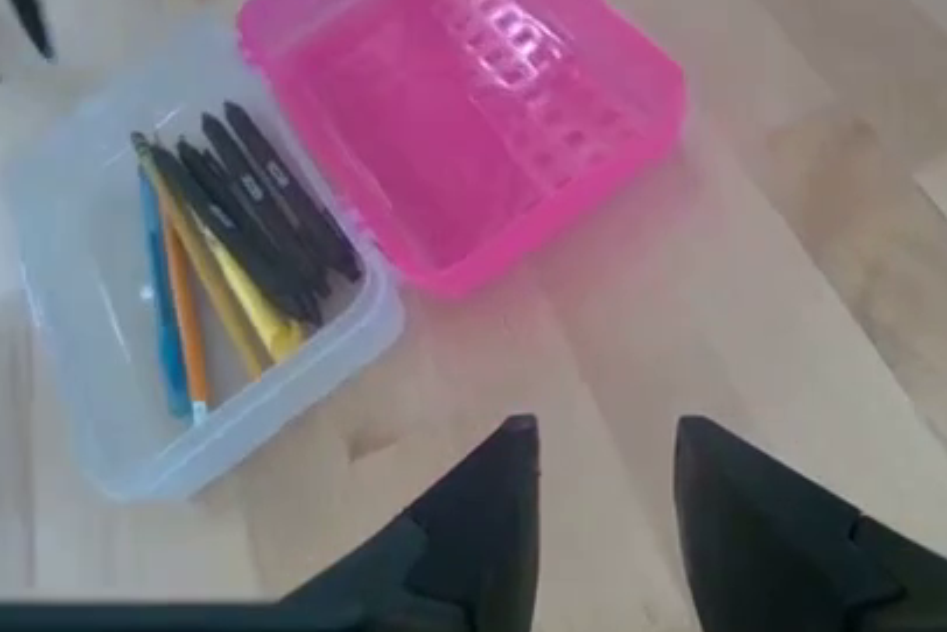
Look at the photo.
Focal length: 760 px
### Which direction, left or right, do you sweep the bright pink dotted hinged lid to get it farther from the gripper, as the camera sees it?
Left

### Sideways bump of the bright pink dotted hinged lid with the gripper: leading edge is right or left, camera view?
Left

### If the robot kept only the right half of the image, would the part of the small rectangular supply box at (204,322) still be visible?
No

